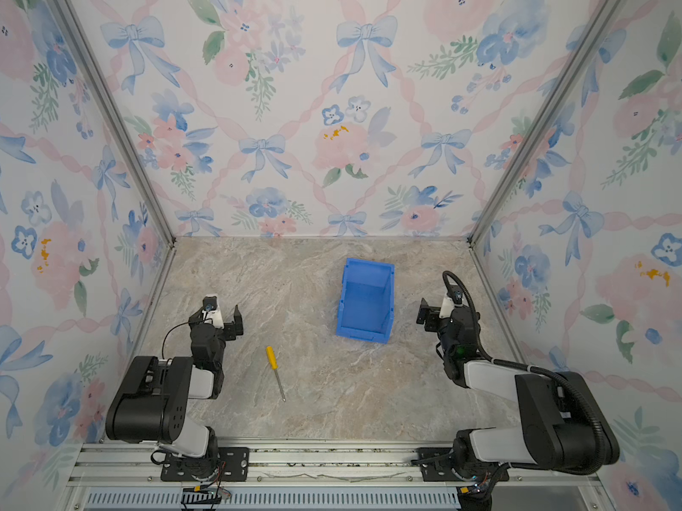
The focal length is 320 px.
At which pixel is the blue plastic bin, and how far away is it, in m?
(368, 293), 1.064 m
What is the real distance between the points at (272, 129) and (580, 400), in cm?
91.1
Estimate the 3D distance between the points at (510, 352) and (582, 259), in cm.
33.1
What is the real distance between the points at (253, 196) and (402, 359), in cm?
72.4
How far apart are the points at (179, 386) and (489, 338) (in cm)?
89.8
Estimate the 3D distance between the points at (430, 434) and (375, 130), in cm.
84.3
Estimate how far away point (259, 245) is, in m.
1.203
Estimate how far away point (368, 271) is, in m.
1.156
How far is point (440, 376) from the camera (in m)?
0.893
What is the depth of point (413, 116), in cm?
90.7
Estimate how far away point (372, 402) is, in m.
0.851
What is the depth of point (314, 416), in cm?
82.9
